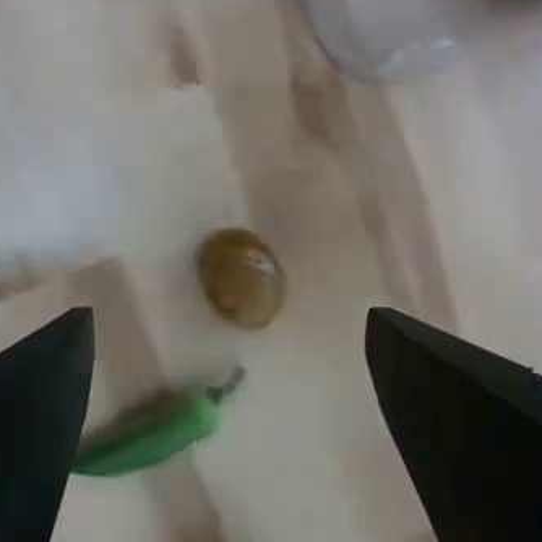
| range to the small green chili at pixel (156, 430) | 6.4 inches |
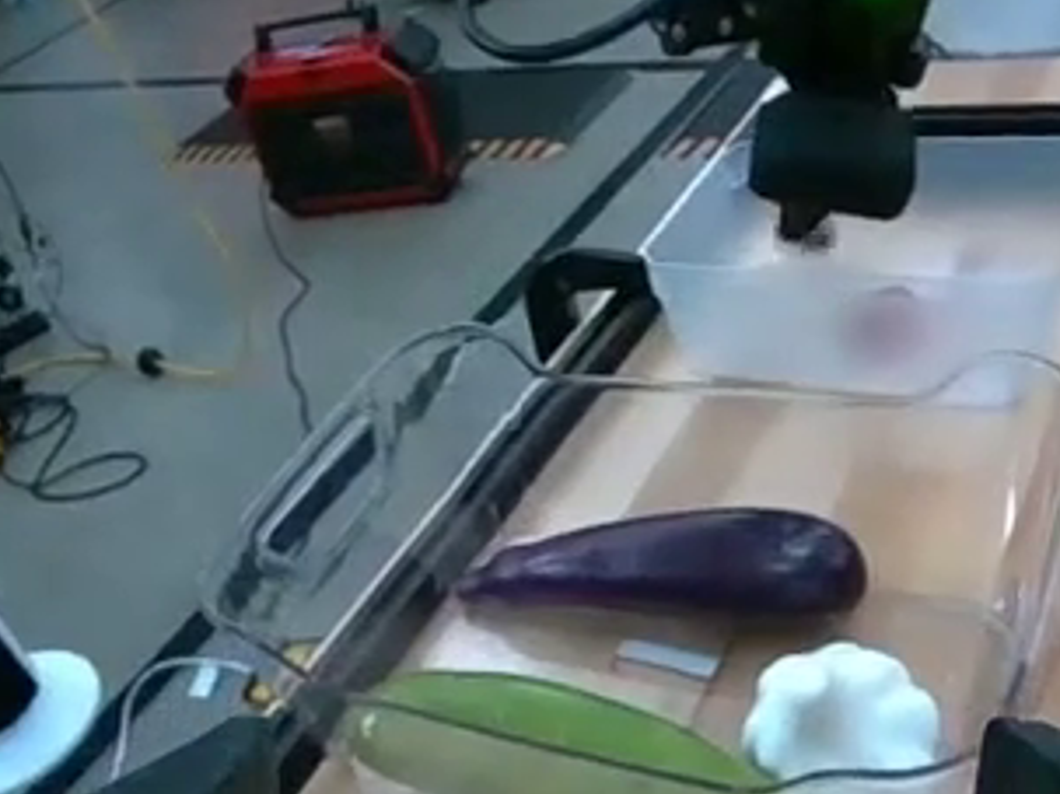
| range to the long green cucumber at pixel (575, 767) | 14.1 inches |
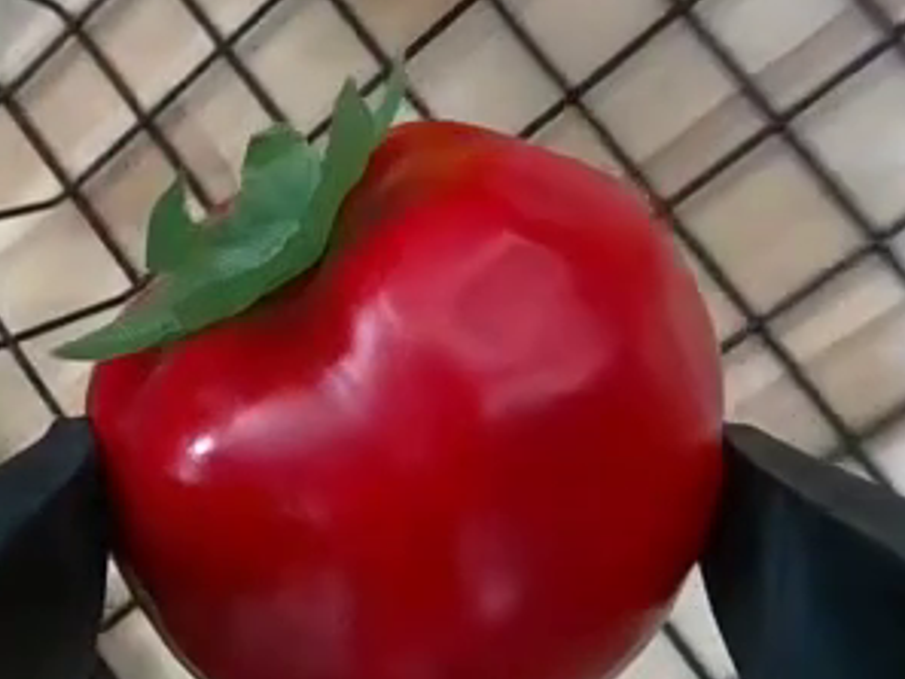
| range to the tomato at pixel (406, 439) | 3.3 inches |
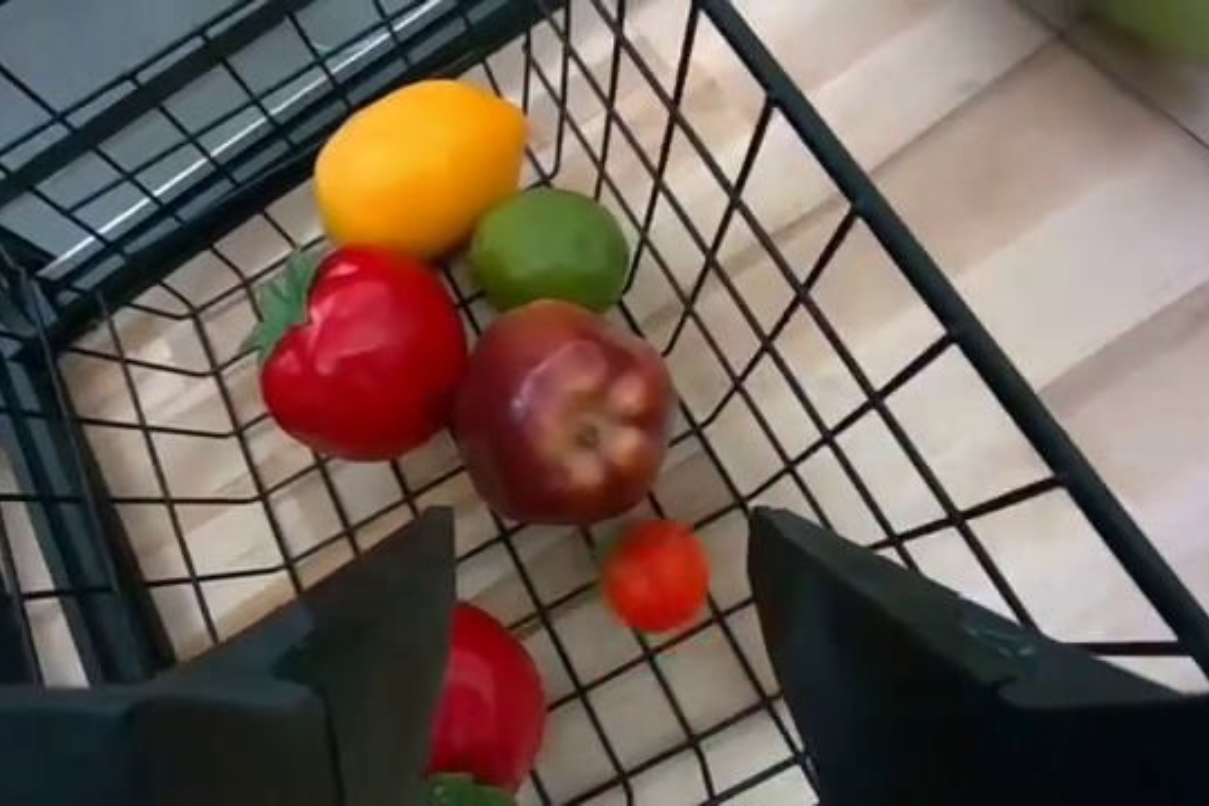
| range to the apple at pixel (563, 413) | 7.2 inches |
